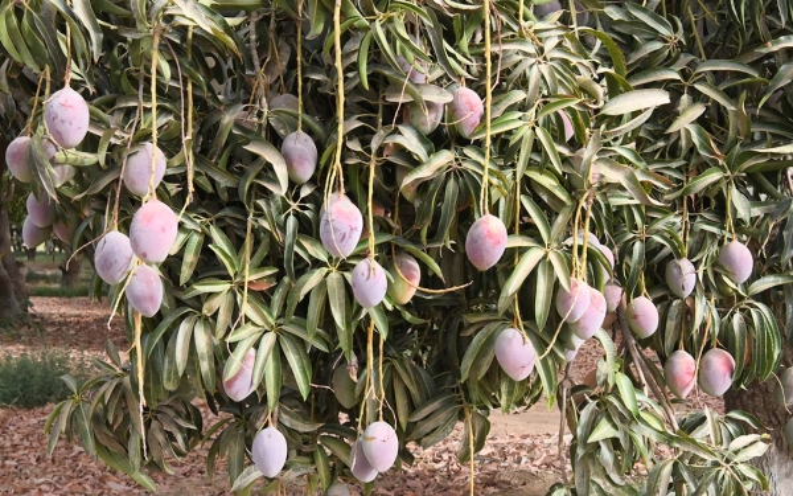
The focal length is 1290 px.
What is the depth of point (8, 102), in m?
2.429
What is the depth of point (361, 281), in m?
2.219
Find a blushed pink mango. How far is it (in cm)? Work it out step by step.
Location: (153, 232)
Edges: (147, 262), (157, 200)
Span in pixels = sqrt((157 - 147)**2 + (262 - 200)**2) = 63 px
True span ~ 10.2 cm
Distance = focal length * true span / span in pixels = 1290 * 10.2 / 63 = 208.9 cm
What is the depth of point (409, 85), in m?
2.299
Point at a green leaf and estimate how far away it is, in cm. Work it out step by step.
Location: (205, 353)
Edges: (201, 319), (210, 392)
Span in pixels = sqrt((210 - 201)**2 + (392 - 319)**2) = 74 px
True span ~ 13.3 cm
Distance = focal length * true span / span in pixels = 1290 * 13.3 / 74 = 231.9 cm
